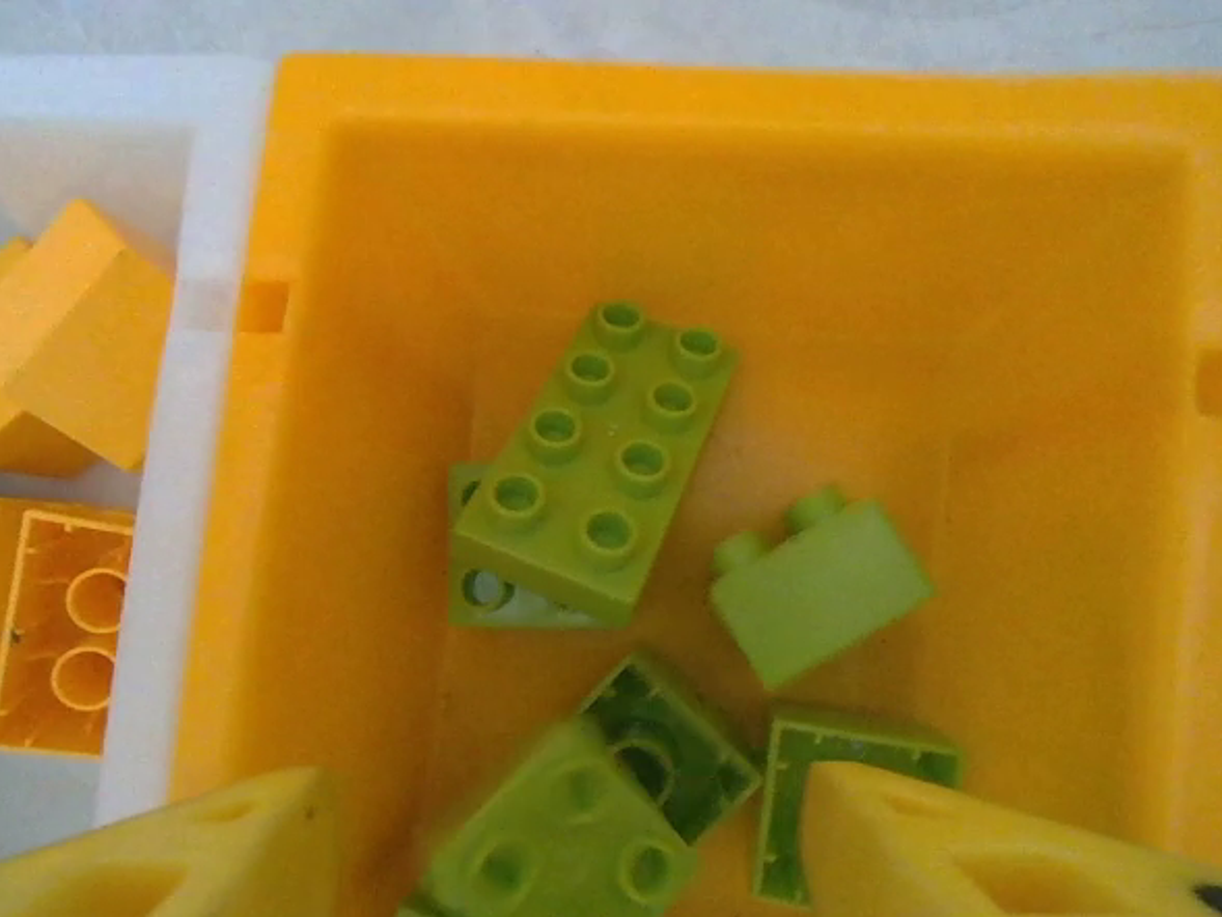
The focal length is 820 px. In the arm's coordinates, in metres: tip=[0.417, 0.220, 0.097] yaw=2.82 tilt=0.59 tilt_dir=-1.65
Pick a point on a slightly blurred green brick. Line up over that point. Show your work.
Slightly blurred green brick: pixel (548, 855)
Spot straight below the gripper: (605, 746)
Offset right in the picture: about -0.009 m
Offset up in the picture: about -0.015 m
Picture right, in the arm's axes = (cos(yaw), sin(yaw)) = (cos(2.82), sin(2.82)) = (-0.949, 0.316)
Picture up, in the arm's axes = (-sin(yaw), cos(yaw)) = (-0.316, -0.949)
Move = offset right * picture right + offset up * picture up = -0.009 * (-0.949, 0.316) + (-0.015) * (-0.316, -0.949) = (0.013, 0.011) m
Target = tip + move = (0.417, 0.220) + (0.013, 0.011) = (0.430, 0.231) m
Distance to move = sqrt(0.013^2 + 0.011^2) = 0.017 m
Lined up before the move (within 0.02 m)? 0.017 < 0.02, so yes
